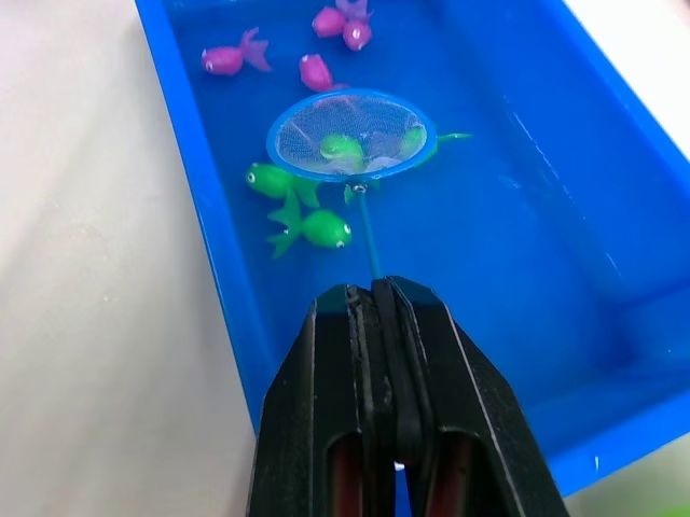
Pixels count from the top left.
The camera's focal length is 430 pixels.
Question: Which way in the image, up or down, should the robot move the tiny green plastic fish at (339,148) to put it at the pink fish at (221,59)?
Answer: Up.

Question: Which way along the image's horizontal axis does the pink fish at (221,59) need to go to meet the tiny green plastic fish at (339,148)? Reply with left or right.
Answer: Right.

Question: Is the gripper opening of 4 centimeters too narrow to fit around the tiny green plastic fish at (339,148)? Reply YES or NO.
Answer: NO.

